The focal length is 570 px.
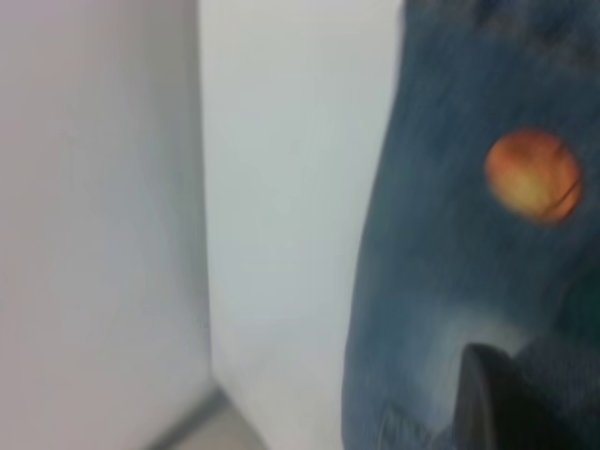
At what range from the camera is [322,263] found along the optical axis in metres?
0.37

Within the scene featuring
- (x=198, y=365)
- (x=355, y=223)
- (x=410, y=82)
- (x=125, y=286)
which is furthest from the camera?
(x=198, y=365)

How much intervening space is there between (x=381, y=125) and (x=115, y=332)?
1.277ft

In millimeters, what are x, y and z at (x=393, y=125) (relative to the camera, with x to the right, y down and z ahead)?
(41, -44, 237)

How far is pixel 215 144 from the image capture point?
39.0 cm

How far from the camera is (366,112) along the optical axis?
248 mm

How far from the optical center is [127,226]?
1.481 feet

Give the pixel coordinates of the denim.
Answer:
(441, 262)

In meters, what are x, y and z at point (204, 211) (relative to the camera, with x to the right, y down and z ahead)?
(-0.080, -0.016, 0.505)

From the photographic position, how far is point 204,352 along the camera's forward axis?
78.6cm

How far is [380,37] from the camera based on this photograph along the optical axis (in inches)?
8.43

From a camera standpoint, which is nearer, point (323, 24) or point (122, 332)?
point (323, 24)

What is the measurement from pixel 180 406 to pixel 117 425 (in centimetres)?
16.5

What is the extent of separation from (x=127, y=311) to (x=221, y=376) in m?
0.34

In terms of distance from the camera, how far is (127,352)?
598 mm

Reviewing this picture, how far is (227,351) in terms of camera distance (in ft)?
2.39

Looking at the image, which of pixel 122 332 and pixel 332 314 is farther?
pixel 122 332

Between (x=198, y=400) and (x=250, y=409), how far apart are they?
0.520 ft
